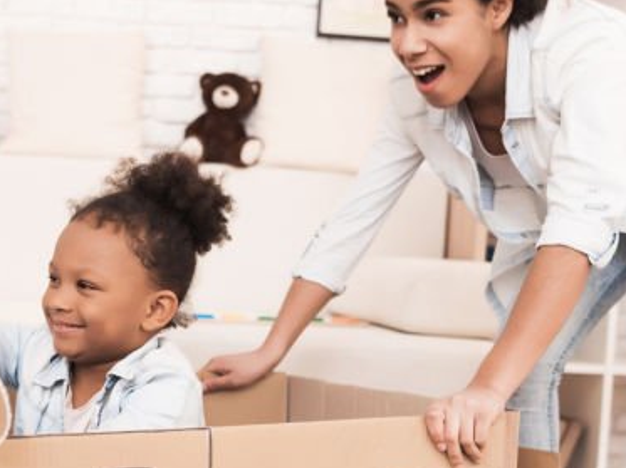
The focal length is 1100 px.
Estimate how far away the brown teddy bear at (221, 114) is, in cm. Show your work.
Edges: (224, 71), (224, 165)
True size ≈ 23.2 cm
Size in the image = 165 − 71 = 94 px
Depth = focal length × true size / size in the image = 1100 × 23.2 / 94 = 271.5 cm
